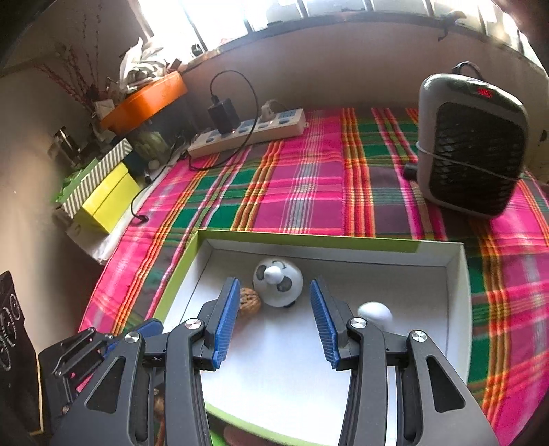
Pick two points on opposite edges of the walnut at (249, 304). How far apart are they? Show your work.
Real size: about 2.1 cm
Endpoints: (249, 315), (251, 288)
Apparent size = sqrt((251 - 249)^2 + (315 - 288)^2) = 27 px
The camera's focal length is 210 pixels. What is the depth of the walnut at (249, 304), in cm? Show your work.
Distance from the camera = focal length * real size / apparent size = 210 * 2.1 / 27 = 16.3 cm
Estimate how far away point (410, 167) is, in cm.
20.6
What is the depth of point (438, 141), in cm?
12.2
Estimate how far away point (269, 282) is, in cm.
16.3
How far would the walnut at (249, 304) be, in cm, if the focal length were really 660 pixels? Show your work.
Distance from the camera = focal length * real size / apparent size = 660 * 2.1 / 27 = 51.3 cm
